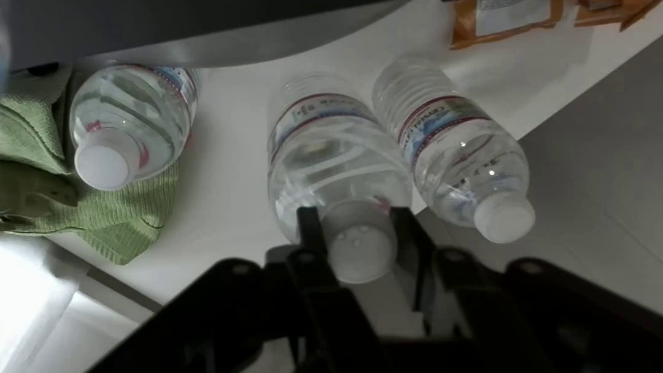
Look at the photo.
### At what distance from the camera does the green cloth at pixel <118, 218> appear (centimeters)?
Close to 39.8 centimeters.

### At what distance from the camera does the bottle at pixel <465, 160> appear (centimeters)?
Close to 25.1 centimeters.

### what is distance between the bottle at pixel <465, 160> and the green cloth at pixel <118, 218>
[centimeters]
Around 28.7 centimeters, point to point.

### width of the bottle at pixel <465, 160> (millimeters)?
Approximately 57 millimeters.

